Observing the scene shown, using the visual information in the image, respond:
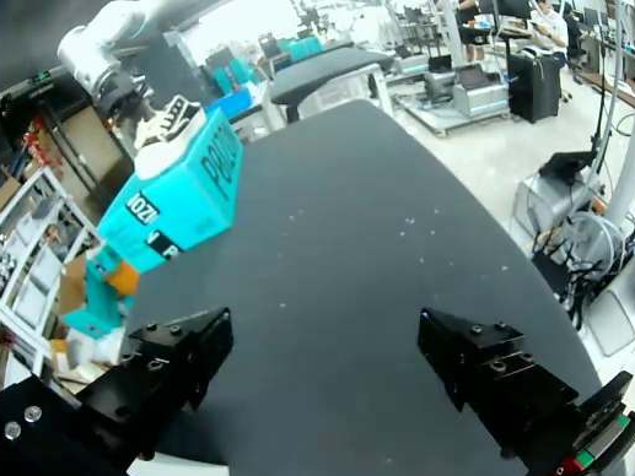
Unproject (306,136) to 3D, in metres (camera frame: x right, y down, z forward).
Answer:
(-0.030, -0.264, 0.644)

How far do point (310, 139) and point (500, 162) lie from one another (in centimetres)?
132.6

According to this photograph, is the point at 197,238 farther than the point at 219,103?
No

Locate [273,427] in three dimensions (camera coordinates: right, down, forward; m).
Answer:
(-0.047, 0.199, 0.216)

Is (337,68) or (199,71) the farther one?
(199,71)

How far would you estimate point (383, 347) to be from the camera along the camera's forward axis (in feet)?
0.785

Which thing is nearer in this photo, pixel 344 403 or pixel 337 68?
pixel 344 403

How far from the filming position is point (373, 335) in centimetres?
25.1

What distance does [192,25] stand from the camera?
3.377 meters

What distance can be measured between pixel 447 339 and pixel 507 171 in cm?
160.5

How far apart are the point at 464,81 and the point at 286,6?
412.0 centimetres

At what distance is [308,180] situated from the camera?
0.489 m

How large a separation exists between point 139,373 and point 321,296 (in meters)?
0.264

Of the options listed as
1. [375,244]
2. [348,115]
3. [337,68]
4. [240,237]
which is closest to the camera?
[375,244]

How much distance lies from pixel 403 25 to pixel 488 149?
2443 mm

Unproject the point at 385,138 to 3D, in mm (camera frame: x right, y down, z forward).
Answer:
(140, -207, 500)

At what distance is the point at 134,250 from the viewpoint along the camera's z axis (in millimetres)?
463

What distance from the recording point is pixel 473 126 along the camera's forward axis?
1578mm

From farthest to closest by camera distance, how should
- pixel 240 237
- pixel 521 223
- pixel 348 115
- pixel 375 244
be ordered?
1. pixel 521 223
2. pixel 348 115
3. pixel 240 237
4. pixel 375 244

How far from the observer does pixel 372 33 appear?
3.515 meters

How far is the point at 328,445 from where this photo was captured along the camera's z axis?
7.39 inches

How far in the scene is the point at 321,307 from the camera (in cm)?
29.9

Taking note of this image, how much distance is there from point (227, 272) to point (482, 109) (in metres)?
1.981
